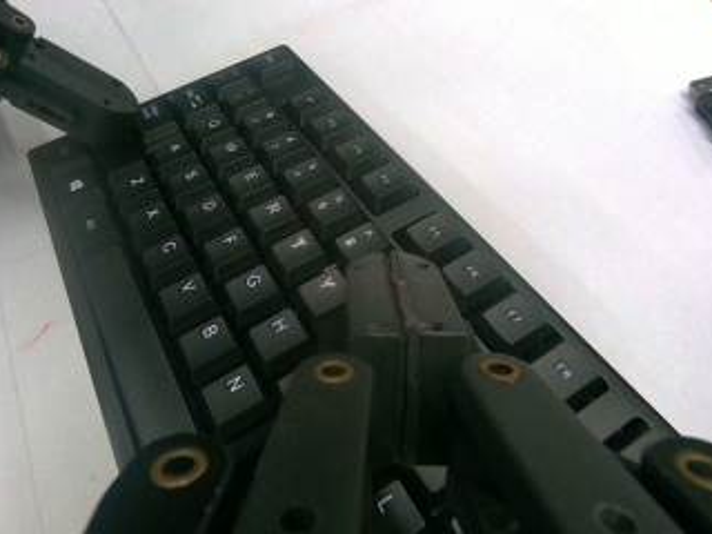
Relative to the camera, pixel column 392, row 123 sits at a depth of 22.4 cm.
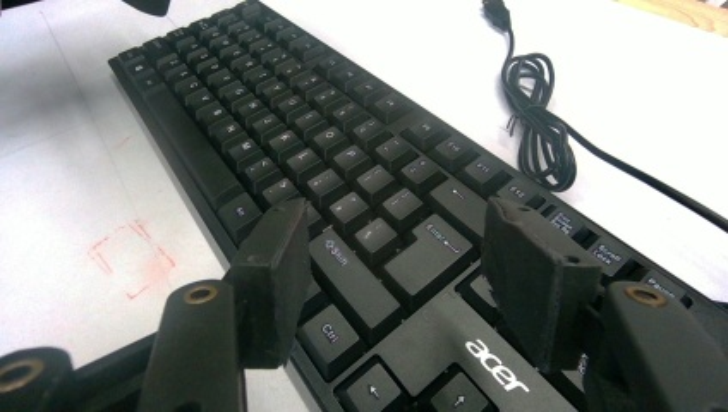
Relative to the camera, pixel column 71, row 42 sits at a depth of 32.3 cm.
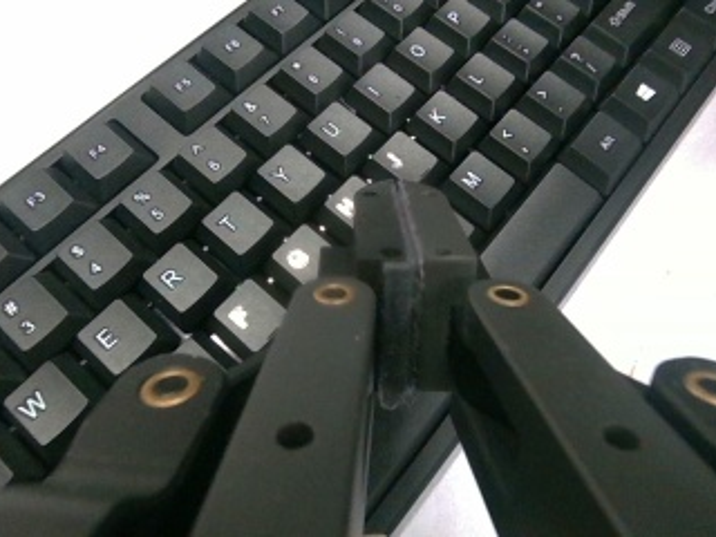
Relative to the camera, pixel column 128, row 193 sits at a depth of 12.1 cm.
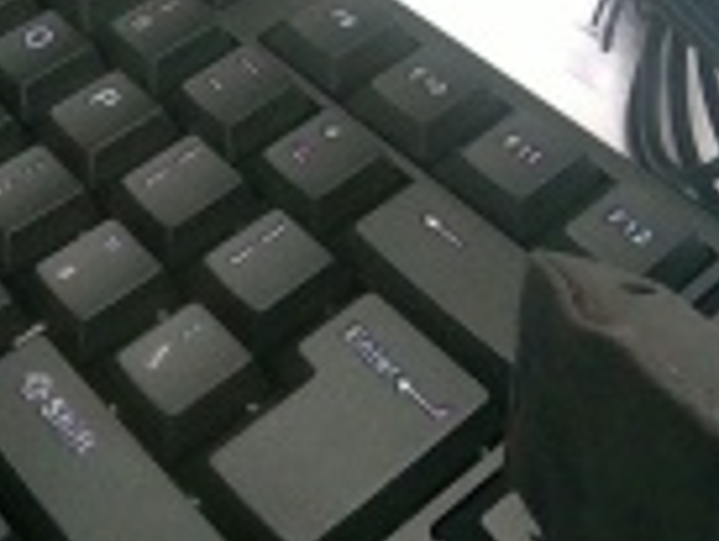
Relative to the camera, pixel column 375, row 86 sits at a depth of 18.0 cm.
